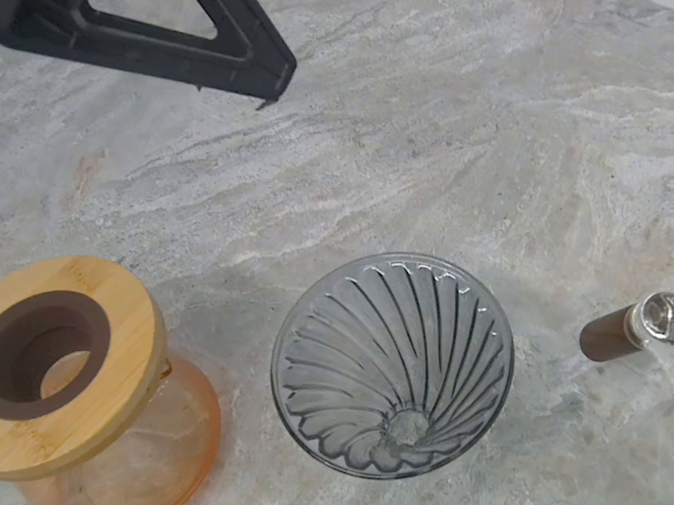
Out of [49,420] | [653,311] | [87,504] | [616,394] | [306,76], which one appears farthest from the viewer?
[306,76]

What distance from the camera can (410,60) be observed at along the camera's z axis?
53.3cm

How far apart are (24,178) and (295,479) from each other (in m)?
0.321

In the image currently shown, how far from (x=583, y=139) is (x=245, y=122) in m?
0.258

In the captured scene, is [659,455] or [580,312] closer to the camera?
[659,455]

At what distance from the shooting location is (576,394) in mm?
330

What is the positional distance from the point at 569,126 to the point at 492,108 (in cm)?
6.0

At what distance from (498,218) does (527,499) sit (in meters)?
0.185

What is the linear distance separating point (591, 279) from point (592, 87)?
17.4cm

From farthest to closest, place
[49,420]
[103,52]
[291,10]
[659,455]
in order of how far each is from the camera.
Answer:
[291,10], [659,455], [49,420], [103,52]

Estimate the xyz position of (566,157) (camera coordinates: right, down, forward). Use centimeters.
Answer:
(16.7, -6.4, 43.9)

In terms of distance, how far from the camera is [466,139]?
468mm

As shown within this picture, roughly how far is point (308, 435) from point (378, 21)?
0.401 metres

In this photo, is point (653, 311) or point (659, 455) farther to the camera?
point (659, 455)

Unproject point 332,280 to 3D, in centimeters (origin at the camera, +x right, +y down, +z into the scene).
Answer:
(0.0, 1.5, 30.9)

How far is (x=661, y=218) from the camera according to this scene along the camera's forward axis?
1.281ft

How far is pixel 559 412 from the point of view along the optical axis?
0.326m

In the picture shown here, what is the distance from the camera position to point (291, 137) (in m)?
0.503

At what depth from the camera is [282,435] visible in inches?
14.08

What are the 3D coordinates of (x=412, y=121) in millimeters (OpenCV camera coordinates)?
(61, -90, 490)

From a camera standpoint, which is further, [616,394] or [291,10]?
[291,10]

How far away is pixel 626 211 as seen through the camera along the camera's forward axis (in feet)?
1.313

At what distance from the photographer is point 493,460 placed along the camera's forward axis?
31.9 centimetres
